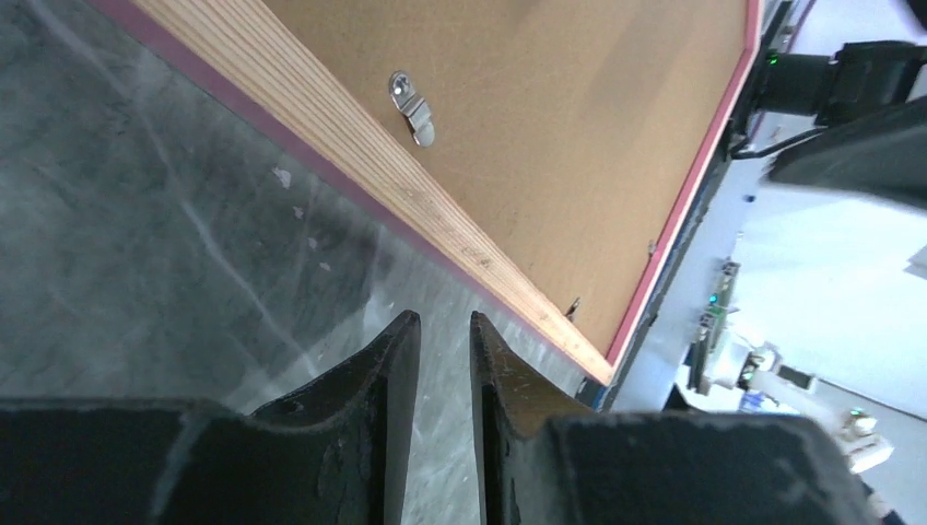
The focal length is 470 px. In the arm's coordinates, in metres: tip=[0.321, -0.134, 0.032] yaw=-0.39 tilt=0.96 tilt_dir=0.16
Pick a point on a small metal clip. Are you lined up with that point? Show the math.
Small metal clip: pixel (410, 103)
Spot straight below the gripper: (389, 295)
Error right in the image ≈ 0.001 m
Error up in the image ≈ 0.064 m
Image right, in the arm's axes = (cos(yaw), sin(yaw)) = (cos(-0.39), sin(-0.39)) = (0.925, -0.380)
Image up, in the arm's axes = (-sin(yaw), cos(yaw)) = (0.380, 0.925)
Move = error right × image right + error up × image up = 0.001 × (0.925, -0.380) + 0.064 × (0.380, 0.925) = (0.025, 0.059) m
Goal = tip + move = (0.321, -0.134) + (0.025, 0.059) = (0.346, -0.075) m
Distance to move = √(0.025² + 0.059²) = 0.064 m
Lined up (within 0.02 m)? 0.064 ≥ 0.02, so no
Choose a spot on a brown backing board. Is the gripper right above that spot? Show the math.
Brown backing board: pixel (571, 88)
Spot straight below the gripper: (389, 295)
Error right in the image ≈ 0.095 m
Error up in the image ≈ 0.063 m
Image right, in the arm's axes = (cos(yaw), sin(yaw)) = (cos(-0.39), sin(-0.39)) = (0.925, -0.380)
Image up, in the arm's axes = (-sin(yaw), cos(yaw)) = (0.380, 0.925)
Move = error right × image right + error up × image up = 0.095 × (0.925, -0.380) + 0.063 × (0.380, 0.925) = (0.112, 0.022) m
Goal = tip + move = (0.321, -0.134) + (0.112, 0.022) = (0.433, -0.112) m
Distance to move = √(0.112² + 0.022²) = 0.114 m
Lined up (within 0.02 m)? 0.114 ≥ 0.02, so no
